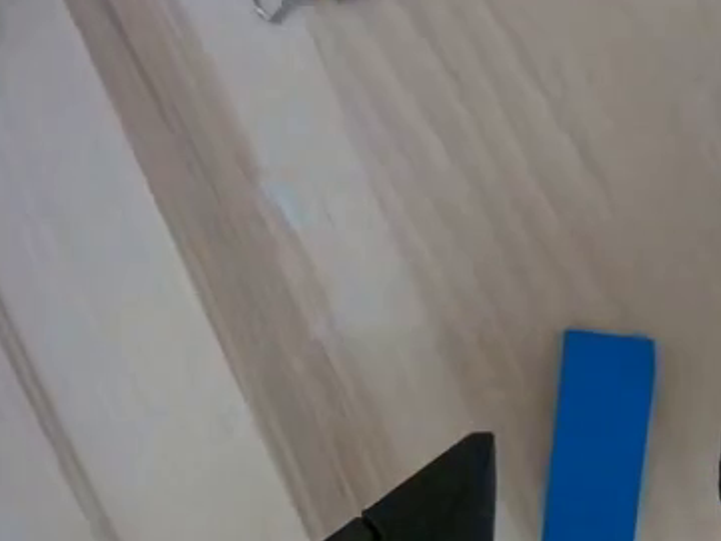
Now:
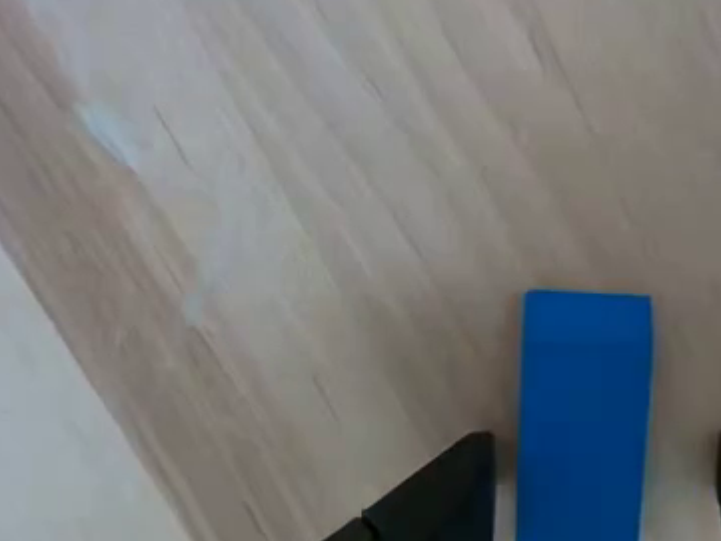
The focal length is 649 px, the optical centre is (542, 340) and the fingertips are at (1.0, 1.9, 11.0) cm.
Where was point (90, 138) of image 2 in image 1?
[266, 203]
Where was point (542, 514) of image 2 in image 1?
[566, 487]
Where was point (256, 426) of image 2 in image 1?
[354, 417]
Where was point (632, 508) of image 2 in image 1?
[633, 490]
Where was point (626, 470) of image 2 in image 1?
[631, 454]
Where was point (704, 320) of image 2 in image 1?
[690, 357]
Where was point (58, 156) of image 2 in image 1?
[241, 215]
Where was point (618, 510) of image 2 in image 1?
[623, 486]
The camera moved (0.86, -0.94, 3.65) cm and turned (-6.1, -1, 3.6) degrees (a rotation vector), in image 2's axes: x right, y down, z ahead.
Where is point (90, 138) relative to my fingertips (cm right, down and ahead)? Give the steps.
Same point in image 1: (266, 203)
Lens distortion: small
Without the rotation = (266, 203) rotated by (6.1, 1, -3.6) degrees = (262, 148)
Parallax in x = 262 - 90 = 172 px
Pixels from centre = 262 - 542 = -280 px
Depth = (focal length * move right - pixels from centre * move ahead) / parallax = (649 * 0.86 - (-280) * 3.65) / 172 = (558.14 - (-1022)) / 172 = 1580.14 / 172 = 9.2 cm
Right of the camera = (x - centre x) * depth / focal length = (90 - 542) * 9.2 / 649 = -6.4 cm
Down from the camera = (y - centre y) * depth / focal length = (138 - 340) * 9.2 / 649 = -2.9 cm
From the fingertips = (right, down, depth) - fingertips = (-6.4, -2.9, 9.2) - (1.0, 1.9, 11.0) = (-7.4, -4.8, -1.8) cm
Between the fingers? no
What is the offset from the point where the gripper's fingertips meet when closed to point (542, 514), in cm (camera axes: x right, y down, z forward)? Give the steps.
Same point in image 1: (566, 487)
Lens distortion: small
Without the rotation = (566, 487) rotated by (6.1, 1, -3.6) degrees = (584, 414)
Parallax in y = 414 - 514 = -100 px
Pixels from centre = 414 - 340 = 74 px
Depth = (focal length * move down - pixels from centre * move ahead) / parallax = (649 * (-0.94) - 74 * 3.65) / (-100) = (-610.06 - 270.1) / (-100) = -880.16 / (-100) = 8.8 cm
Right of the camera = (x - centre x) * depth / focal length = (542 - 542) * 8.8 / 649 = 0.0 cm
Down from the camera = (y - centre y) * depth / focal length = (514 - 340) * 8.8 / 649 = 2.4 cm
From the fingertips = (right, down, depth) - fingertips = (0.0, 2.4, 8.8) - (1.0, 1.9, 11.0) = (-1.0, 0.5, -2.2) cm
Between the fingers? yes
